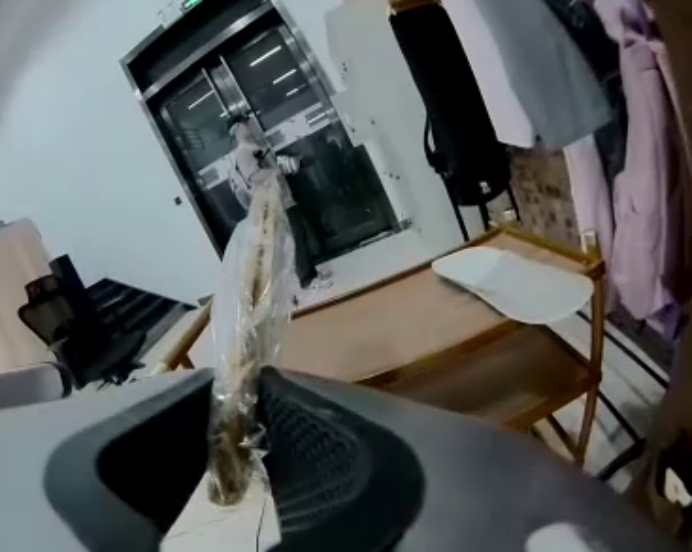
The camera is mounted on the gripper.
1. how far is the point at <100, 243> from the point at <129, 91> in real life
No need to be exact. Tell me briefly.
Close to 2.2 m.
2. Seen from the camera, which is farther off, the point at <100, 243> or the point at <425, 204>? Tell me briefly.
The point at <100, 243> is farther.
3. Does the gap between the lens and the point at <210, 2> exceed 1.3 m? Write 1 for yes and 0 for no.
1
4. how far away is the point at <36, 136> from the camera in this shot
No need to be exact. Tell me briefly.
Roughly 2.2 m from the viewpoint.
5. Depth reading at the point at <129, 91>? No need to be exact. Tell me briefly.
It's 2.2 m away.
